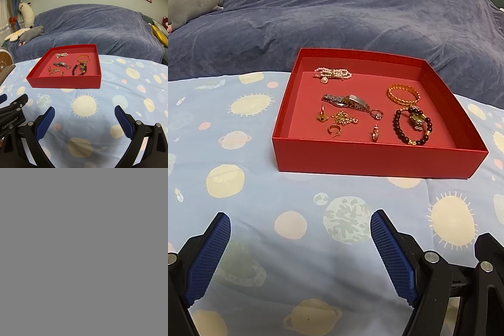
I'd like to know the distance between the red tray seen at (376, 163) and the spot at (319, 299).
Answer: 13.9 cm
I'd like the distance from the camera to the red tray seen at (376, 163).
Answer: 21.4 cm
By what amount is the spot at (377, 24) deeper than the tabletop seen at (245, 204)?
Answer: 47.6 cm
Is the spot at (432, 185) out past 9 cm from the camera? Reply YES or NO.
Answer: YES
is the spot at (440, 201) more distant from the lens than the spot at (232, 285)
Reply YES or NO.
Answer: YES
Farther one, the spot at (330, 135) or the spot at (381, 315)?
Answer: The spot at (330, 135)
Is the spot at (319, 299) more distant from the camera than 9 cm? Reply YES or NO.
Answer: YES
